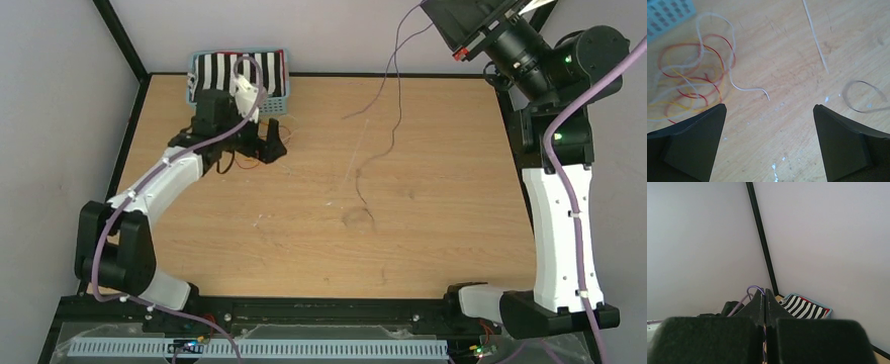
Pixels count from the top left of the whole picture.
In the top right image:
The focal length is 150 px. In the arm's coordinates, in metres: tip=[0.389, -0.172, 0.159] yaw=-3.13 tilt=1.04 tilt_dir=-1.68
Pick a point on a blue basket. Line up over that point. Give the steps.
Blue basket: pixel (669, 15)
Spot straight below the gripper: (750, 111)
Error right in the picture ≈ -0.139 m
Error up in the picture ≈ 0.156 m
Picture right, in the arm's axes = (cos(yaw), sin(yaw)) = (cos(-3.13), sin(-3.13)) = (-1.000, -0.012)
Picture up, in the arm's axes = (-sin(yaw), cos(yaw)) = (0.012, -1.000)
Move = error right · picture right + error up · picture up = -0.139 · (-1.000, -0.012) + 0.156 · (0.012, -1.000) = (0.141, -0.154) m
Goal = tip + move = (0.389, -0.172) + (0.141, -0.154) = (0.530, -0.326) m
Length of the move = √(0.141² + (-0.154)²) = 0.209 m
Lined up already (within 0.02 m)? 0.209 ≥ 0.02, so no
